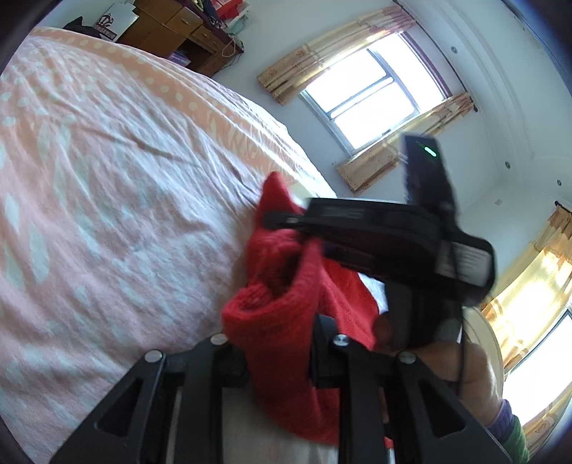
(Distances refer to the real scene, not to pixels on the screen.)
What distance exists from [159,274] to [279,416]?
0.09 meters

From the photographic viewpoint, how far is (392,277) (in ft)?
0.33

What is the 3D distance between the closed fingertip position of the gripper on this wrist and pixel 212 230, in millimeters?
62

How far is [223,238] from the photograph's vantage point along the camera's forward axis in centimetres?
14.5

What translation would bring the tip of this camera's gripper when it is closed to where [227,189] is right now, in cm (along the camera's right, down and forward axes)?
(-4.6, -8.3, 5.5)

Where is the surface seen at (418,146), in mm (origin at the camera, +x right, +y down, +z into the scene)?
(92, -64, 113)

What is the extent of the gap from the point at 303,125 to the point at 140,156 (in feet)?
6.80

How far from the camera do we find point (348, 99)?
5.654 ft

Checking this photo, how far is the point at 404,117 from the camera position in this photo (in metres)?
1.71

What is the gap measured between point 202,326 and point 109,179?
8.7 cm

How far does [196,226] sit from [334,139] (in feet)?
6.89

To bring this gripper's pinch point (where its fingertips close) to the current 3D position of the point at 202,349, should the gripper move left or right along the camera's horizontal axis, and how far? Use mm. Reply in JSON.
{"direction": "left", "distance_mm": 29}

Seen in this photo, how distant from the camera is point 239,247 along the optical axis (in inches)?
6.11

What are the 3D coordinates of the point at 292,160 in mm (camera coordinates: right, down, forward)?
(34, -217, 541)

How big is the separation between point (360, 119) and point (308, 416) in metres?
2.31

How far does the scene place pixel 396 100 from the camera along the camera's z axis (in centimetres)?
163.9

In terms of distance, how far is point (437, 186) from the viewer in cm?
10.0

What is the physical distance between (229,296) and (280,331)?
5.7 cm

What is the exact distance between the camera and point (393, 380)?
0.197ft

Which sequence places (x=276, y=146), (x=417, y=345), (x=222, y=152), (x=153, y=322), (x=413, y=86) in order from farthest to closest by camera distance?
(x=413, y=86) > (x=276, y=146) > (x=222, y=152) > (x=417, y=345) > (x=153, y=322)

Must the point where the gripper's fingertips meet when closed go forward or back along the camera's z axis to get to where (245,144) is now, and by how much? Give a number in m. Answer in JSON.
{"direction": "forward", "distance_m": 0.124}

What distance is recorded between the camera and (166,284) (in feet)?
0.29

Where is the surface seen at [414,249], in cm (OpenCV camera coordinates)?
(5.8, 0.2, 8.2)

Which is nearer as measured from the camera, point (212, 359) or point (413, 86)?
point (212, 359)

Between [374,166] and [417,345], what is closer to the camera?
[417,345]

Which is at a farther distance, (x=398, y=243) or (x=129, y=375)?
(x=398, y=243)

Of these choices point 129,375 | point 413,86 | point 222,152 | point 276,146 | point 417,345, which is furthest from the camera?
point 413,86
